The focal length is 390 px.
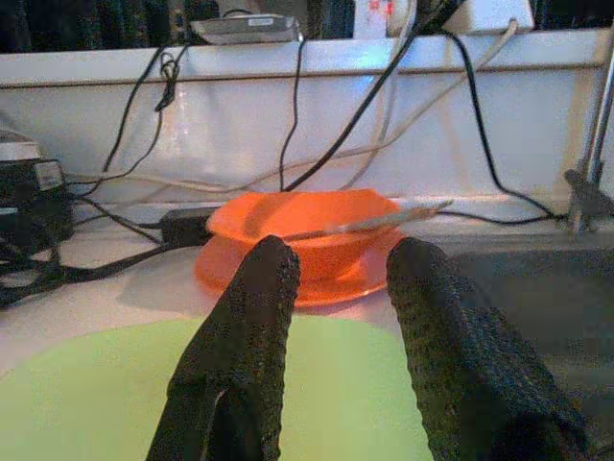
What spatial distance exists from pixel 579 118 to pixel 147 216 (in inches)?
23.37

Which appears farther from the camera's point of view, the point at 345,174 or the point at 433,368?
the point at 345,174

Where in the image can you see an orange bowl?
(307,225)

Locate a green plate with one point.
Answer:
[116,383]

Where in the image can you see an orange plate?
(228, 276)

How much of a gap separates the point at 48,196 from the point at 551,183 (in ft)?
2.185

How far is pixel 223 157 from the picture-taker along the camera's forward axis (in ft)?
1.746

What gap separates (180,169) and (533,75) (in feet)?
1.567

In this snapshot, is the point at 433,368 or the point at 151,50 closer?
the point at 433,368

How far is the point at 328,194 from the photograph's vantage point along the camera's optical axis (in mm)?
461

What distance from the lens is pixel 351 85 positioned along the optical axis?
19.33 inches

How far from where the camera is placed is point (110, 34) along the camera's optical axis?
21.66 inches

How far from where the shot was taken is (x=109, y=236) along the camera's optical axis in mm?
519

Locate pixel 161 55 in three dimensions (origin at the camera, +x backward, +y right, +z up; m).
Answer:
(-0.484, -0.184, 0.218)

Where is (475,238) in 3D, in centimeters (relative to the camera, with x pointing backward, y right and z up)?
(-48.6, 20.8, -1.1)

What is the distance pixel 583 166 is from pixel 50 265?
0.613m

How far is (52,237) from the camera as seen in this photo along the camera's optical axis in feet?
1.271

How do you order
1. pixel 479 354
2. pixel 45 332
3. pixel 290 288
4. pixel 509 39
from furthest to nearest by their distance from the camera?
1. pixel 509 39
2. pixel 45 332
3. pixel 290 288
4. pixel 479 354

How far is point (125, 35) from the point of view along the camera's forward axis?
547 millimetres

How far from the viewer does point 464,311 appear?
6.8cm
